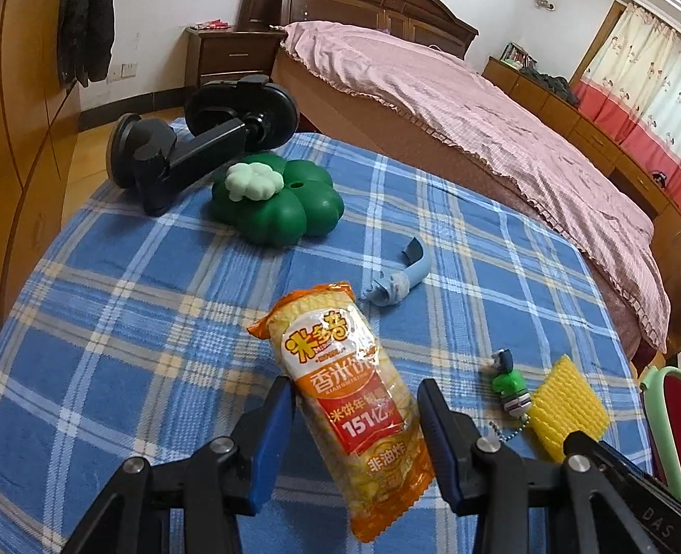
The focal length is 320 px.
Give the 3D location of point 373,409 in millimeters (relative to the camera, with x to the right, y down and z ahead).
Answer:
(11, 46, 103)

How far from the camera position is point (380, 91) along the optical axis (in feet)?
3.080

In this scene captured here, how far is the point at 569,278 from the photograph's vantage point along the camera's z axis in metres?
0.299

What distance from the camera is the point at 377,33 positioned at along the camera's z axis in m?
1.530

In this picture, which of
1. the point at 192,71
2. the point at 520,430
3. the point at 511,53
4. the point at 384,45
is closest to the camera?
the point at 520,430

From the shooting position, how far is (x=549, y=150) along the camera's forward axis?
1062mm

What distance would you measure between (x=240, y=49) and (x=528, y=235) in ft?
5.017

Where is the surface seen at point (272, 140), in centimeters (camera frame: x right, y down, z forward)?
(-6.1, -12.1, 25.7)

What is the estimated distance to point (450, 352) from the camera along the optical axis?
0.188 m

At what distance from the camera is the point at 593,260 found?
585 millimetres

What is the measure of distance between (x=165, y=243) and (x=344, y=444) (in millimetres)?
168

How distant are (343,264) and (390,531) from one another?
0.538 feet

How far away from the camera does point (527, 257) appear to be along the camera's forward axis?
293mm

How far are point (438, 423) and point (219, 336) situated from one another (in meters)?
0.119

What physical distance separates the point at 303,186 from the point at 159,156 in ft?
0.335

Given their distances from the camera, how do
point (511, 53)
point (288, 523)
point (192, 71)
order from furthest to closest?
point (511, 53)
point (192, 71)
point (288, 523)

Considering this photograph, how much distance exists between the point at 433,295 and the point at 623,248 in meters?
0.783

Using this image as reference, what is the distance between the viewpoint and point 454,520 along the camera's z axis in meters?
0.117

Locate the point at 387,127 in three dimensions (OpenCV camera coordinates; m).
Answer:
(0.148, -0.494, 0.950)

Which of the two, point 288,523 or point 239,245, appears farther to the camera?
point 239,245

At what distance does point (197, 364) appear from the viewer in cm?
14.3

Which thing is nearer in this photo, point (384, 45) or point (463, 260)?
point (463, 260)

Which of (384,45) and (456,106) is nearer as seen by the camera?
(456,106)
